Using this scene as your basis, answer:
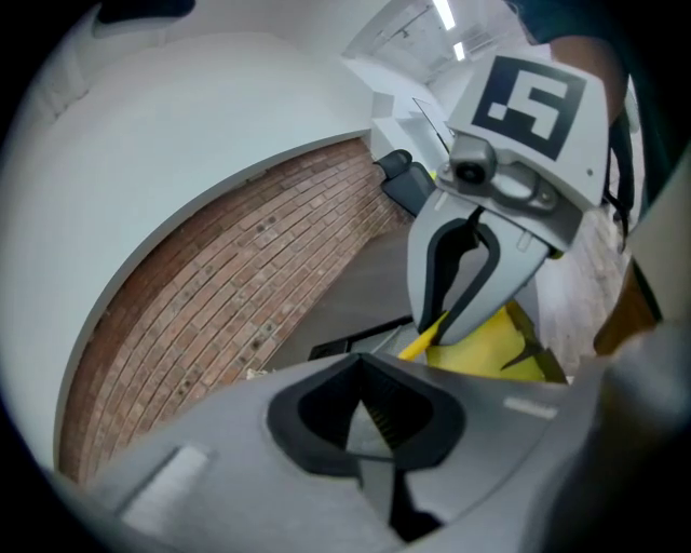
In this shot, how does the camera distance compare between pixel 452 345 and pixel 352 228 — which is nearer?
pixel 452 345

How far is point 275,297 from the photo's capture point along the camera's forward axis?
71.2cm

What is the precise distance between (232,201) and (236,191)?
0.06 meters

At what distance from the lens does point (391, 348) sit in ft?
0.83

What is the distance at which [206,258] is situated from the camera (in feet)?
1.81

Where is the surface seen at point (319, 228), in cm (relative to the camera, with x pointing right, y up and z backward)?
(-17.2, 25.5, -86.8)

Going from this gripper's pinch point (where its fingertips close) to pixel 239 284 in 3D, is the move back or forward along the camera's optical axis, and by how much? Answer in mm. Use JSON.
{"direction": "forward", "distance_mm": 516}

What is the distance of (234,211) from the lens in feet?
2.05

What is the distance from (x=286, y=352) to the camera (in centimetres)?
60.6

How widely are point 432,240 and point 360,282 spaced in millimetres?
555

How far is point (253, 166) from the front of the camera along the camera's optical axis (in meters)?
0.58

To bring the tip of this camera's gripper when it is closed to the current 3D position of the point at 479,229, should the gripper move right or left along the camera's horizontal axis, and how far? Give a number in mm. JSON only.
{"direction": "right", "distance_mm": 79}

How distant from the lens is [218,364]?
53.6cm

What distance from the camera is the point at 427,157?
1.66 meters

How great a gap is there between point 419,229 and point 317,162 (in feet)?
3.42

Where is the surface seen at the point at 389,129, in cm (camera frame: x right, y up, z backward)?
(32.1, 120.5, -106.1)

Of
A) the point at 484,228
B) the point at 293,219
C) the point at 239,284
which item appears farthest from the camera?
the point at 293,219

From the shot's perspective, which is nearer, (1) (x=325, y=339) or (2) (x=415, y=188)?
(1) (x=325, y=339)

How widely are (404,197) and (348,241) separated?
448 mm

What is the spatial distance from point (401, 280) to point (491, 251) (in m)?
0.43

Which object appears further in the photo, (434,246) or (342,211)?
(342,211)

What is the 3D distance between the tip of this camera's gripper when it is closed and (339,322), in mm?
449

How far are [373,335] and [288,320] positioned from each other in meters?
0.56

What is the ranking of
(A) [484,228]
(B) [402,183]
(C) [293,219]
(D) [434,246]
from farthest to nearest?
(B) [402,183] → (C) [293,219] → (D) [434,246] → (A) [484,228]

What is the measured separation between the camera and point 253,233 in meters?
0.67

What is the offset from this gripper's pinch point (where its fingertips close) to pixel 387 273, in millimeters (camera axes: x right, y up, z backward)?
(128, 57, -482)

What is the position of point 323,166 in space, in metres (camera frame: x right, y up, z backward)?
(-0.169, 0.680, -0.909)
